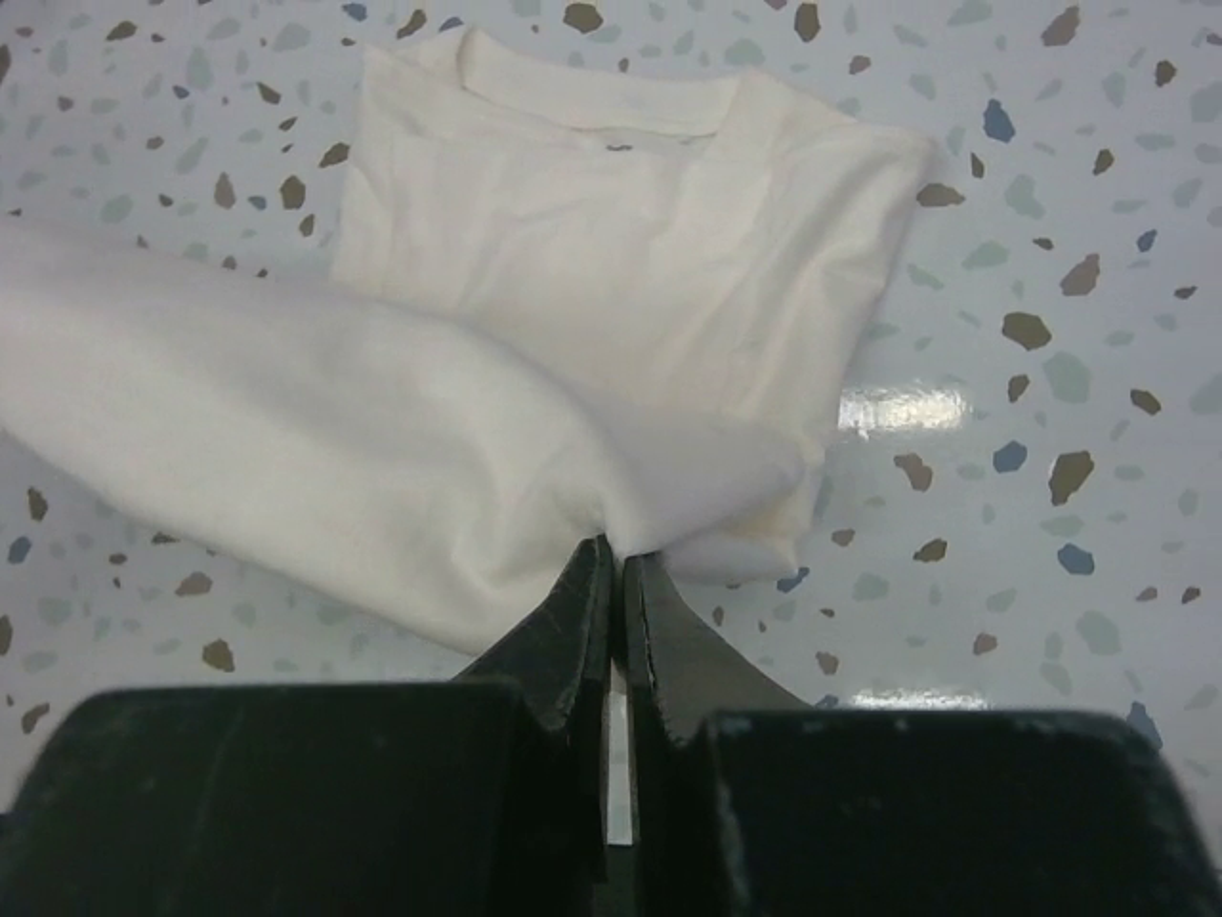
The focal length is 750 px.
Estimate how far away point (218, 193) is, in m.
0.402
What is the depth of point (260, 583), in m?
0.375
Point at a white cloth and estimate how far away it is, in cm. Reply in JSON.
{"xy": [680, 243], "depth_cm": 36.0}
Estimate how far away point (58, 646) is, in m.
0.388
